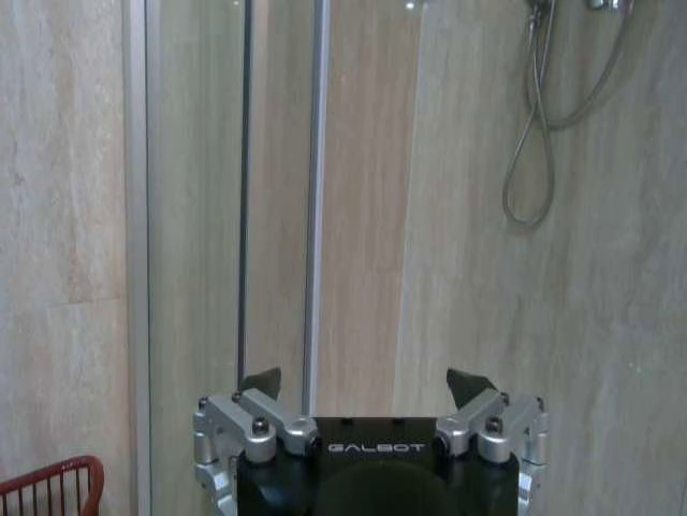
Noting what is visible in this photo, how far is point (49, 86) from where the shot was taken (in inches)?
21.95

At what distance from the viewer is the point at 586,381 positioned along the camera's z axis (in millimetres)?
858

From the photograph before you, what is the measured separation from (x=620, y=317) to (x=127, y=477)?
110.2 centimetres

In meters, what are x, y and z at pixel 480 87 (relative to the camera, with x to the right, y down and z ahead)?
(0.394, -0.384, 1.032)

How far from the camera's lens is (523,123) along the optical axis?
3.115ft

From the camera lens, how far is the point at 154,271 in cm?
62.1

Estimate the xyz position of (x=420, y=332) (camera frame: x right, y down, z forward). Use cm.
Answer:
(24.9, 18.0, 118.9)

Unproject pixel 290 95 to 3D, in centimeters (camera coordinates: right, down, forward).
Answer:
(-5.8, -12.8, 36.0)

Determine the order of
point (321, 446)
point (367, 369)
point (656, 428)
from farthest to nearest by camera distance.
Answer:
point (367, 369) → point (656, 428) → point (321, 446)

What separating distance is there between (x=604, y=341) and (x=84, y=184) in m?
1.120

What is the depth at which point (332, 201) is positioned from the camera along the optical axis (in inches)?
38.59

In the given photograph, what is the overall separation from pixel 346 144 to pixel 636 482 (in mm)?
936

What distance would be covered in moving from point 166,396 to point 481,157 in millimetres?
922

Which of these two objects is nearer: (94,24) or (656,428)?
(94,24)

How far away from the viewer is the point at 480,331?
1042 mm

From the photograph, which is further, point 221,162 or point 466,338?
point 466,338

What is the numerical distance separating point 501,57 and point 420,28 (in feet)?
0.991

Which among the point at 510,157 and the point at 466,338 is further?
the point at 466,338

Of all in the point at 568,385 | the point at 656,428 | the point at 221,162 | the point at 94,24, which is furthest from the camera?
the point at 568,385

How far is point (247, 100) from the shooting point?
0.378 meters

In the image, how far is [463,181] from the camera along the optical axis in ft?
3.521

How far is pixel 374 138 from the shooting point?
107.7 centimetres

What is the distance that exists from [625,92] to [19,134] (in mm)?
1179
